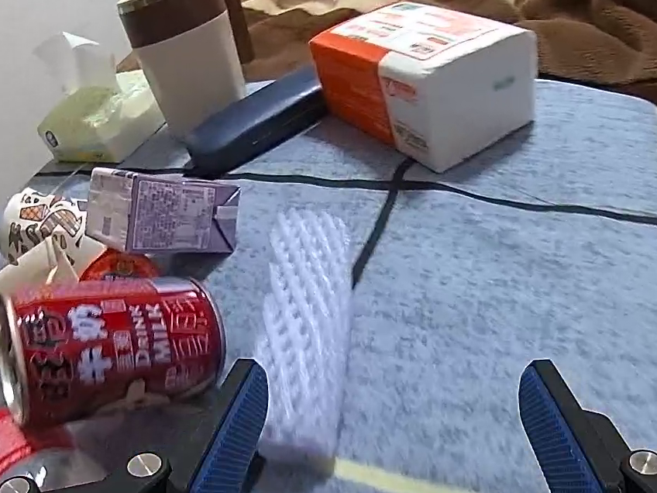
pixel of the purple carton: [160, 214]
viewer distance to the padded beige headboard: Not in frame
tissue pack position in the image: [424, 78]
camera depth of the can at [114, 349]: 13.9 cm
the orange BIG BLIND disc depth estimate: Not in this picture
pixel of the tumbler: [187, 55]
